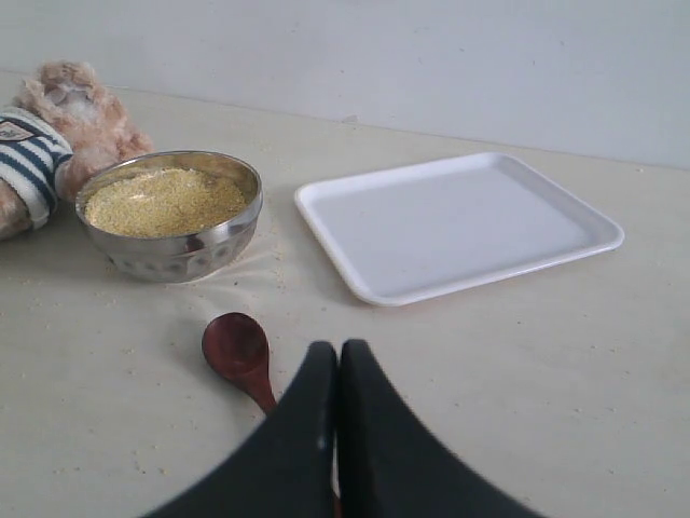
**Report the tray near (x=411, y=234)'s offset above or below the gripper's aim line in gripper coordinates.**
3.8 in down

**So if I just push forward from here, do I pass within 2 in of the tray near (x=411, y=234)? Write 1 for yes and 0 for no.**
0

